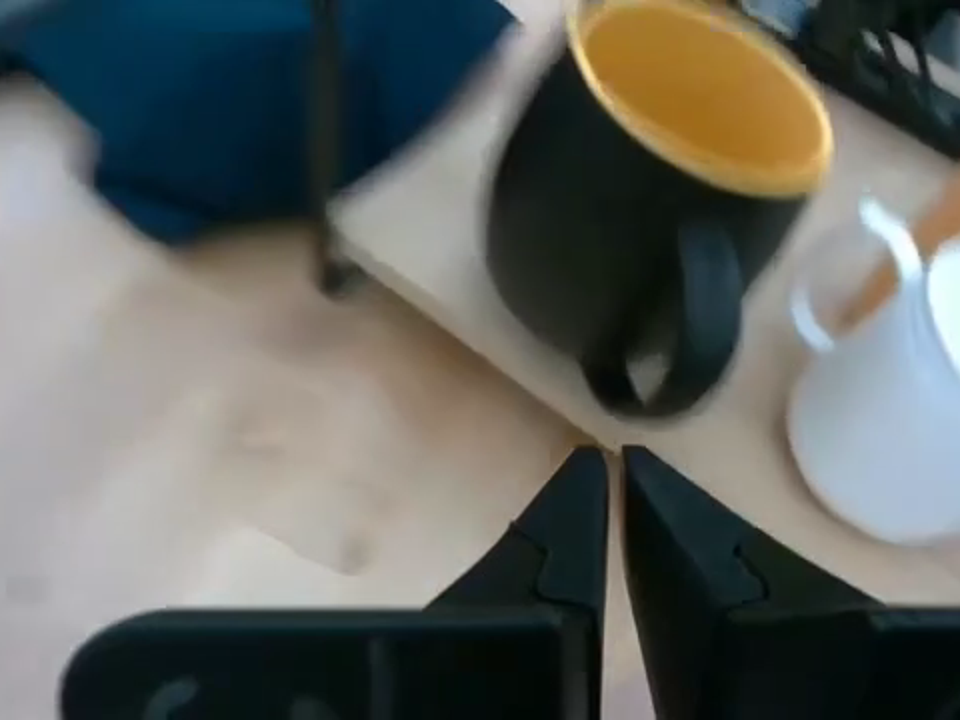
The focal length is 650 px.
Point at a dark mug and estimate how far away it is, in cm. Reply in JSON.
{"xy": [663, 167], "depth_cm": 17.2}
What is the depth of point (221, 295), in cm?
27.6
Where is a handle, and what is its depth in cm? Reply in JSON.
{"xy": [885, 227], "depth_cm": 24.6}
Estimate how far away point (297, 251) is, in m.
0.30
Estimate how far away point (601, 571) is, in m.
0.07
